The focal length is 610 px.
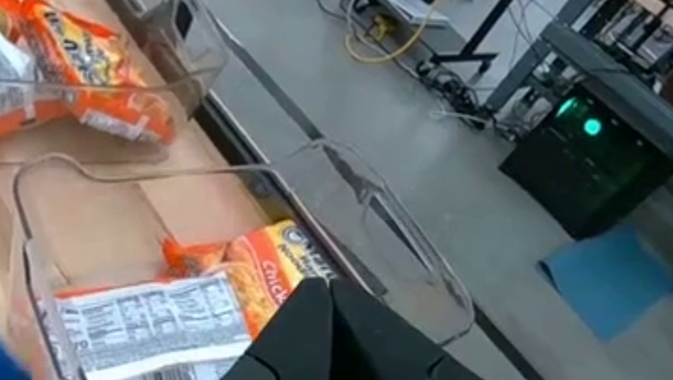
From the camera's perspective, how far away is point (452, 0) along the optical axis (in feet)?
12.162

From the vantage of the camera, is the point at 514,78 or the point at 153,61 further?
the point at 514,78

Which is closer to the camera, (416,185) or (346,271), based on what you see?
(346,271)

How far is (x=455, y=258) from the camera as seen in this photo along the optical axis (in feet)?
7.283

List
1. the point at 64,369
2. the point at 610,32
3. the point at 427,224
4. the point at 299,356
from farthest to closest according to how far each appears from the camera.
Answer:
the point at 610,32
the point at 427,224
the point at 64,369
the point at 299,356

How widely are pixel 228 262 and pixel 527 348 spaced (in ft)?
5.945

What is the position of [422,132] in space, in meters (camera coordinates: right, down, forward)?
(0.374, -0.255, 2.797)

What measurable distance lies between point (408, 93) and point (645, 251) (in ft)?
4.233

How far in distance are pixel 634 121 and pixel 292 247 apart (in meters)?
2.428

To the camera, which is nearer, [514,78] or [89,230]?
[89,230]

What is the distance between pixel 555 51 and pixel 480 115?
0.465 m

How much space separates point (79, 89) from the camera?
0.433m

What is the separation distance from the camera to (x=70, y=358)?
0.264 meters

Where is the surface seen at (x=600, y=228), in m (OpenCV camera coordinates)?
(1.131, 0.169, 2.767)

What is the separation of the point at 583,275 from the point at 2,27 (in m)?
2.422

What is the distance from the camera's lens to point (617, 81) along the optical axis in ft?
8.562

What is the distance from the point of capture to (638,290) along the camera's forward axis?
2.617 metres

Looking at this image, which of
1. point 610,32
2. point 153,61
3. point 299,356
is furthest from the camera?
point 610,32

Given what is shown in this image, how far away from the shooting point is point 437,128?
113.44 inches

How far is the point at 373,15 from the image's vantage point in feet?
11.362

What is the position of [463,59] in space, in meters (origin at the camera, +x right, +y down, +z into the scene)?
(0.644, -0.673, 3.252)

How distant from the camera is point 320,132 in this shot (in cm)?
239.3

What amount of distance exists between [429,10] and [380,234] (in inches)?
125.82
